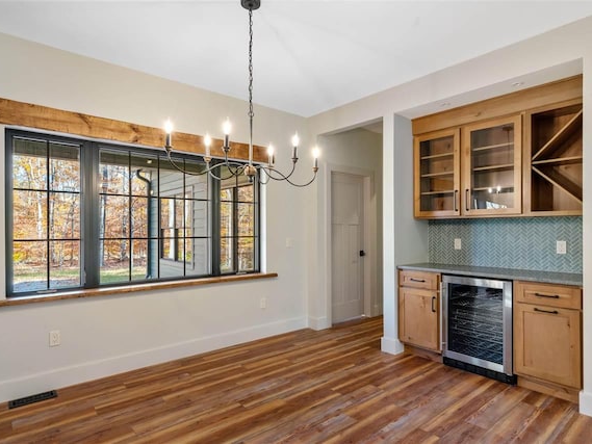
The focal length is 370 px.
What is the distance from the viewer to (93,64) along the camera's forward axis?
10.5ft

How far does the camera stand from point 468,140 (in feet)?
11.9

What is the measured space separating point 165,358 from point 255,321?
108 cm

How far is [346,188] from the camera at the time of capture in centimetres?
521

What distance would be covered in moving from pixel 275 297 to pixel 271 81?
96.3 inches

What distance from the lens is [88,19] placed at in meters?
2.62

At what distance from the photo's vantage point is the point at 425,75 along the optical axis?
3539mm

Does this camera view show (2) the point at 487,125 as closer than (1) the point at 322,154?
Yes

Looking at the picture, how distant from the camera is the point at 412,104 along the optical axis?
12.0ft

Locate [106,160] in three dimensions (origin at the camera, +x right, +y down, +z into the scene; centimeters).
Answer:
(-175, -57, 343)

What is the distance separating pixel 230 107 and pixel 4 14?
2007 mm

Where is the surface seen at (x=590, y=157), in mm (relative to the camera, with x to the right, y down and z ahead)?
(2033, -445, 2577)

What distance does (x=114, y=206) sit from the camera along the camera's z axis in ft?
11.3

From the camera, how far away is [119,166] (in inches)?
138

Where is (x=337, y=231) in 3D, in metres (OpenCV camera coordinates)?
(0.57, 0.13, 5.08)

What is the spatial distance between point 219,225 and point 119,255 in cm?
107

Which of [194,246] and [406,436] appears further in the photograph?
[194,246]

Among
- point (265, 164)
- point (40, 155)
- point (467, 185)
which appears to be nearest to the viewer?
point (40, 155)

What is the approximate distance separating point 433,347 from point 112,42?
3871 mm

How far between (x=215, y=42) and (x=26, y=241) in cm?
220

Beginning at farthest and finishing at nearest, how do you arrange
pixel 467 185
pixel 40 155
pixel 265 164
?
pixel 265 164 > pixel 467 185 > pixel 40 155

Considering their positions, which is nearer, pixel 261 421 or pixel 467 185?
pixel 261 421

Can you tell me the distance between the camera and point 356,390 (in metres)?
2.98
